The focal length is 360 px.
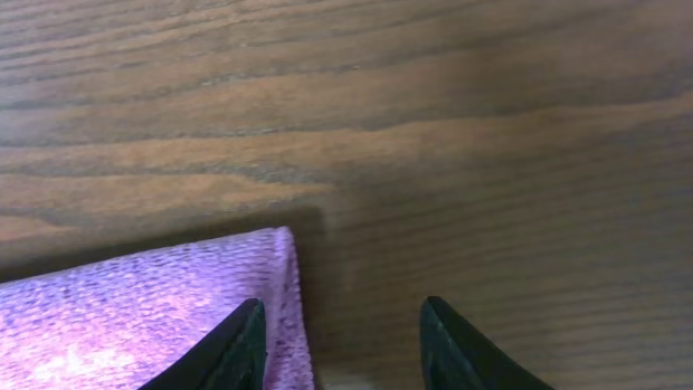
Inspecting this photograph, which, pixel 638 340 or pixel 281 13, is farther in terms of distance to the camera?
pixel 281 13

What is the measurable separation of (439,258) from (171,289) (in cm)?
8.9

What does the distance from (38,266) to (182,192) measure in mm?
63

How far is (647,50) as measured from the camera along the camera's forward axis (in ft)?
0.430

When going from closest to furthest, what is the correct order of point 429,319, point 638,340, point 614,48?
point 429,319 < point 638,340 < point 614,48

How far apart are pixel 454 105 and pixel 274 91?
6.9 cm

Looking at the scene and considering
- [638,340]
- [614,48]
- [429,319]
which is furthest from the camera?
[614,48]

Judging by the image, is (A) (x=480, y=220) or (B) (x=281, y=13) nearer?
(A) (x=480, y=220)

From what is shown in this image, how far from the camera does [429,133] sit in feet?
0.434

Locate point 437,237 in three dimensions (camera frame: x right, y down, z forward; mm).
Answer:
(31, 14, 124)

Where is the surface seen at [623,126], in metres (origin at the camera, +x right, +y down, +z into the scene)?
(0.095, -0.024, 0.126)

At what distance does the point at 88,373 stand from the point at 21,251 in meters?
0.058

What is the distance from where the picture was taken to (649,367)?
109mm

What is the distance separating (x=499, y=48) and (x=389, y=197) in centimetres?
7.1

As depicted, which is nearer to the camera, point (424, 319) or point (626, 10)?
point (424, 319)

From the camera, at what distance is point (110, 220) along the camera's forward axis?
5.41 inches

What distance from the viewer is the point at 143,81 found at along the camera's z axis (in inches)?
5.93

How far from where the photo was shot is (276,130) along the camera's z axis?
0.139 meters

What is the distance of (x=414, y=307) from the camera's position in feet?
0.392

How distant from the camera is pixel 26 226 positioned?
0.460ft

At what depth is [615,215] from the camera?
12.0 centimetres

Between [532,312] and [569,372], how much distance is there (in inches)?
0.77

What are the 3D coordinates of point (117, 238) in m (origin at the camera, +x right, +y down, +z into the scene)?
(-0.087, 0.017, 0.135)
